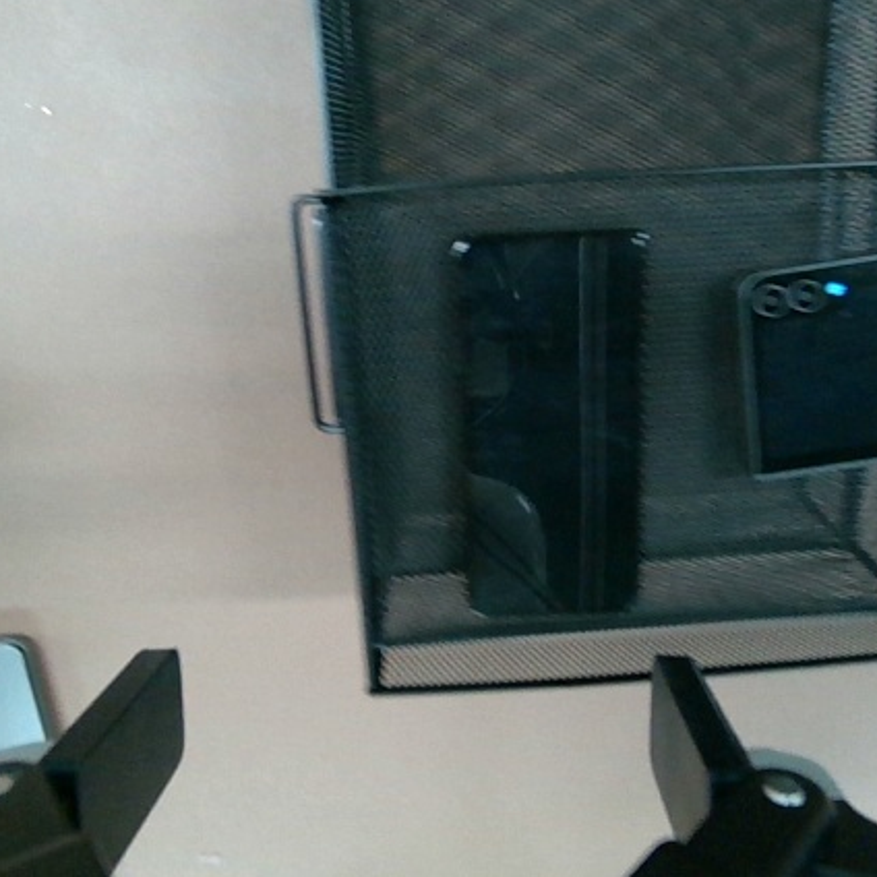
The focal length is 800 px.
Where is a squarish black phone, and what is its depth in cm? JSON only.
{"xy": [840, 363], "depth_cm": 30.4}
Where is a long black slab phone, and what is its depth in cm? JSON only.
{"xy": [555, 420], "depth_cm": 31.5}
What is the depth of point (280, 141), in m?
0.411
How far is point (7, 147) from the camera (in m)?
0.406
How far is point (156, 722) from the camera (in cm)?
13.8
